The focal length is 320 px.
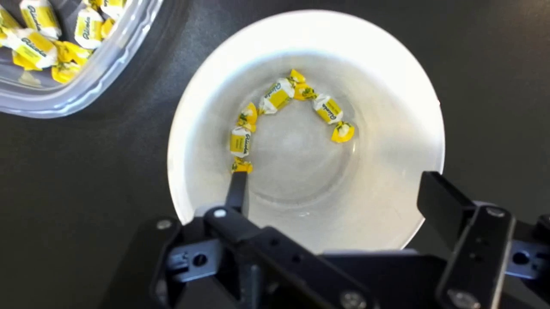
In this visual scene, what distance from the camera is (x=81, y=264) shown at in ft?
0.81

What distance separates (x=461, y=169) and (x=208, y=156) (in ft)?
0.74

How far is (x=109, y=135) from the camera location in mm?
233

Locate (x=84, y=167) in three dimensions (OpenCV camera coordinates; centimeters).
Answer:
(-14.3, 0.9, 23.5)

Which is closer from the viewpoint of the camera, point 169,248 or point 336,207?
point 169,248

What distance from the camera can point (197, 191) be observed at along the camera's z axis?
0.19m

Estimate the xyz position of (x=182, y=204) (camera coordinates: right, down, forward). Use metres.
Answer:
(-0.052, 0.027, 0.175)

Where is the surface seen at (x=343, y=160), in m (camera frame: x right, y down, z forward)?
(0.053, 0.004, 0.252)

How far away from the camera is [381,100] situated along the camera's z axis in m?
0.22

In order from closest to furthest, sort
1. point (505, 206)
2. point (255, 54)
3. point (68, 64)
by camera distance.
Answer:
point (255, 54)
point (68, 64)
point (505, 206)

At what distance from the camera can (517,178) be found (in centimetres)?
29.5

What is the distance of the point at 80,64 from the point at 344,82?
18.3cm

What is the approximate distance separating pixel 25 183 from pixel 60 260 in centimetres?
6.4

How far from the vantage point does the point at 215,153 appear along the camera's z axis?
21.2 cm

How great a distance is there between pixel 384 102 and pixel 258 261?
0.16 meters

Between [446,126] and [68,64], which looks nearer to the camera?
[68,64]

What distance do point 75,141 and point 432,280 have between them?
243mm

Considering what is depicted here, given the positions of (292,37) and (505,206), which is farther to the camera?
(505,206)

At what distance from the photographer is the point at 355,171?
0.813 feet

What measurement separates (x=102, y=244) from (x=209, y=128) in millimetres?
137

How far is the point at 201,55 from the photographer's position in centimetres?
23.3

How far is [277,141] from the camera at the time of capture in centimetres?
24.3

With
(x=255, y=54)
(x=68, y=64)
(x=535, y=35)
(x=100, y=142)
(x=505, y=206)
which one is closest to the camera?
(x=255, y=54)
